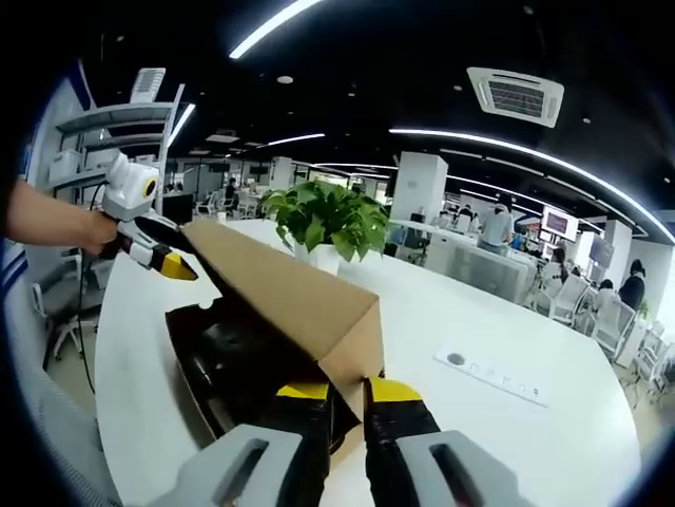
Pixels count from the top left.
What's the z-distance of pixel (213, 399) from the camera? No need to be exact. Answer: about 18 centimeters
What's the z-distance of pixel (489, 236) from the camera? No need to be exact. Answer: about 223 centimeters
Is pixel (529, 186) more in the foreground than pixel (428, 353)? Yes or no? Answer: no
